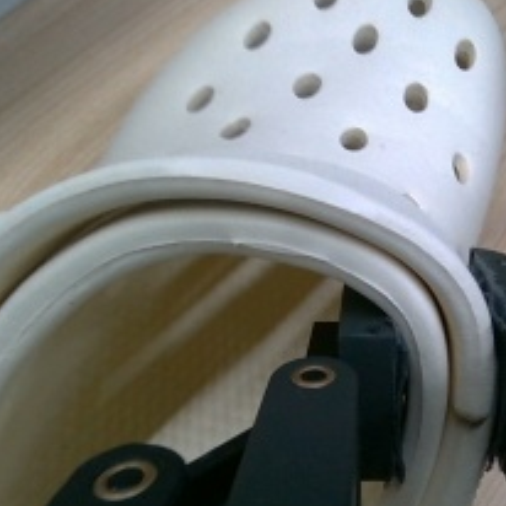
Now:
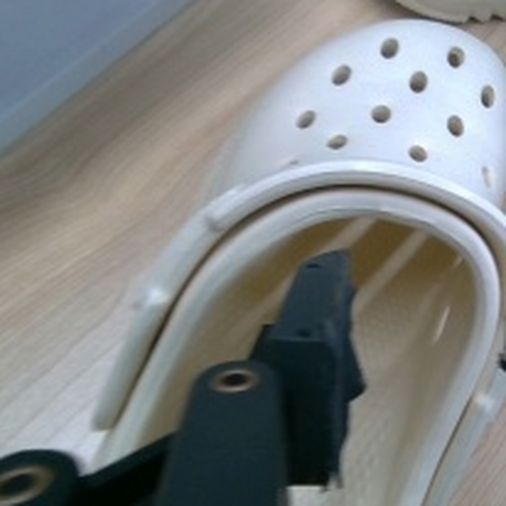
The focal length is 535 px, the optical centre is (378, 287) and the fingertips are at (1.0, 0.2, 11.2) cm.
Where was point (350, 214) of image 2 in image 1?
[187, 252]
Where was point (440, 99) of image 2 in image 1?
[396, 61]
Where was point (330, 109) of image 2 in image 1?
[235, 82]
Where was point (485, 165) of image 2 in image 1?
[457, 152]
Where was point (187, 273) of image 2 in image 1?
out of view
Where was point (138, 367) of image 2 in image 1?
out of view
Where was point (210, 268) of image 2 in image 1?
out of view
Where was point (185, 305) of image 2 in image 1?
out of view
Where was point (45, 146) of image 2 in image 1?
out of view
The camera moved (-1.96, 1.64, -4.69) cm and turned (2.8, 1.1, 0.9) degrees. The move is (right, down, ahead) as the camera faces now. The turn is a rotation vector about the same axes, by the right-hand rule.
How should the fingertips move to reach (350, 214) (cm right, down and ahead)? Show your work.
Same point in image 1: (187, 252)
Lens distortion: small
With the camera's turn undone = (187, 252) rotated by (-2.8, -1.1, -0.9) degrees = (175, 281)
Parallax in x = 175 − 350 = -175 px
Pixels from centre = 175 − 378 = -203 px
Depth = (focal length × move right − pixels from centre × move ahead) / parallax = (535 × (-1.96) − (-203) × (-4.69)) / (-175) = (-1048.6 − 952.07) / (-175) = -2000.67 / (-175) = 11.4 cm
Right of the camera = (x − centre x) × depth / focal length = (350 − 378) × 11.4 / 535 = -0.6 cm
Down from the camera = (y − centre y) × depth / focal length = (214 − 287) × 11.4 / 535 = -1.6 cm
Offset = (right, down, depth) − fingertips = (-0.6, -1.6, 11.4) − (1.0, 0.2, 11.2) = (-1.6, -1.8, 0.2) cm
Would closing now pinch that exact spot? maybe
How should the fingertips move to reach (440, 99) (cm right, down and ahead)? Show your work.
Same point in image 1: (396, 61)
Lens distortion: small
With the camera's turn undone = (396, 61) rotated by (-2.8, -1.1, -0.9) degrees = (382, 91)
Parallax in x = 382 − 440 = -58 px
Pixels from centre = 382 − 378 = 4 px
Depth = (focal length × move right − pixels from centre × move ahead) / parallax = (535 × (-1.96) − 4 × (-4.69)) / (-58) = (-1048.6 − (-18.76)) / (-58) = -1029.84 / (-58) = 17.8 cm
Right of the camera = (x − centre x) × depth / focal length = (440 − 378) × 17.8 / 535 = 2.1 cm
Down from the camera = (y − centre y) × depth / focal length = (99 − 287) × 17.8 / 535 = -6.3 cm
Offset = (right, down, depth) − fingertips = (2.1, -6.3, 17.8) − (1.0, 0.2, 11.2) = (1.1, -6.5, 6.6) cm
Would closing now pinch that exact spot? no
